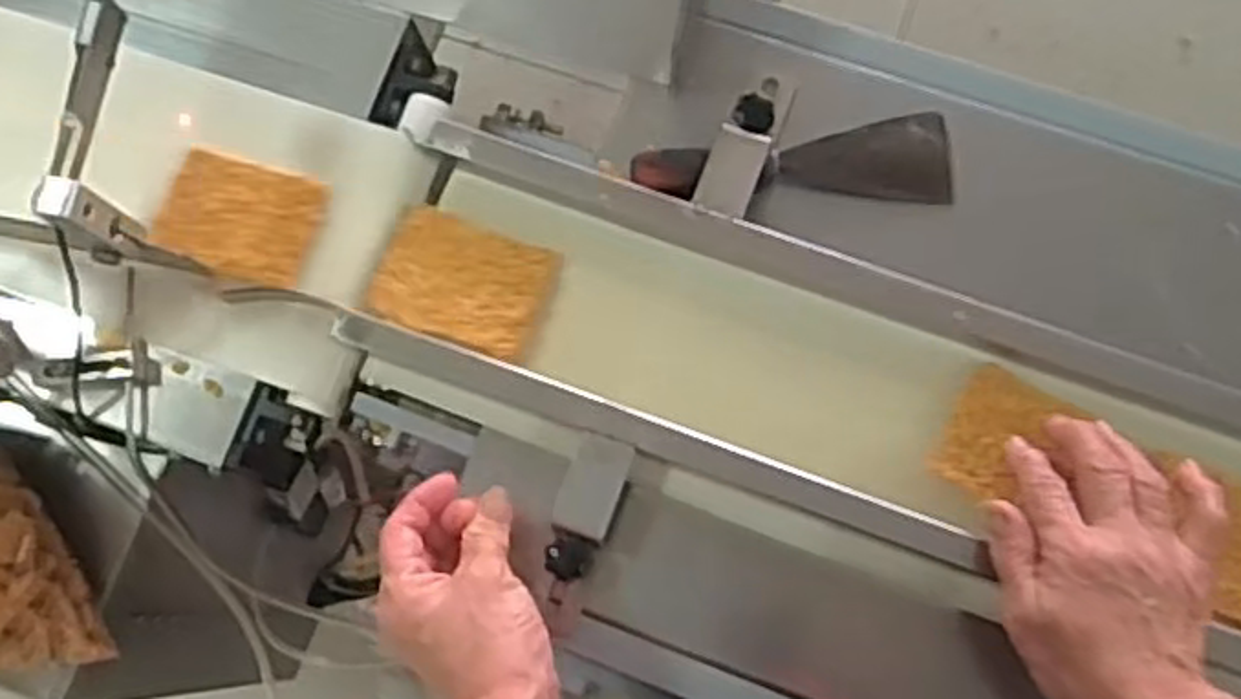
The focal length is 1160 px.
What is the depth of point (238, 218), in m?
0.66
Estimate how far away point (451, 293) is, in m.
0.64
